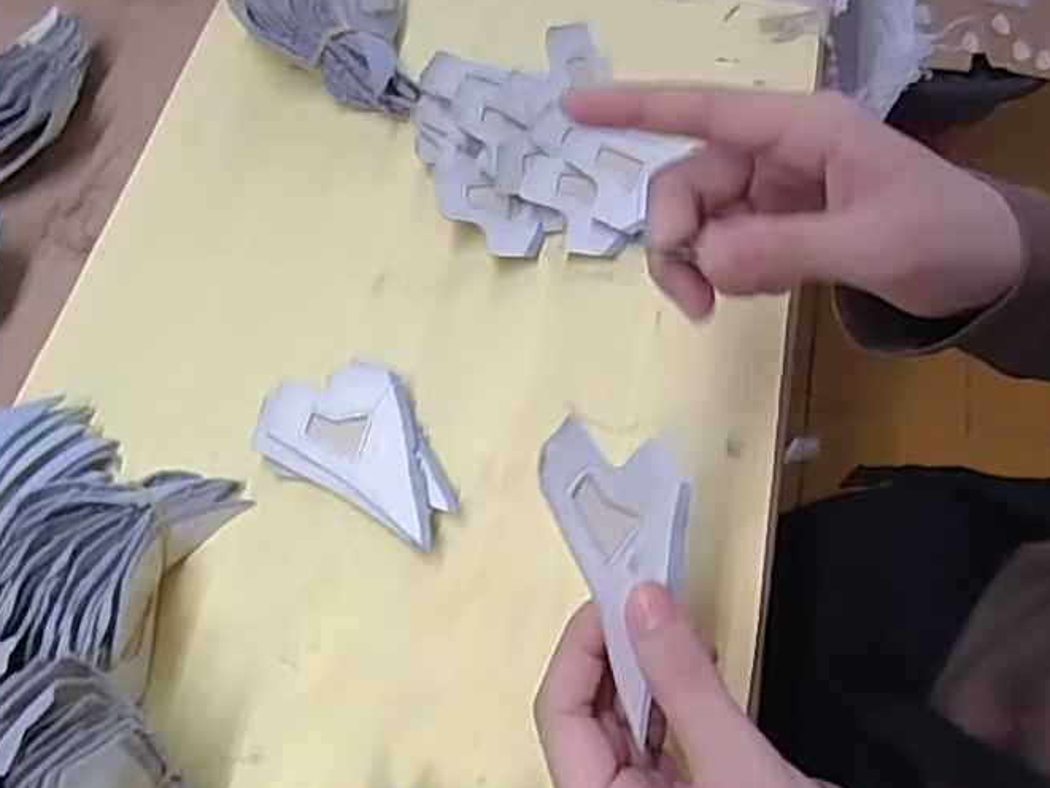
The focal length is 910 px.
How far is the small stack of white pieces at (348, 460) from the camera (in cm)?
37.0
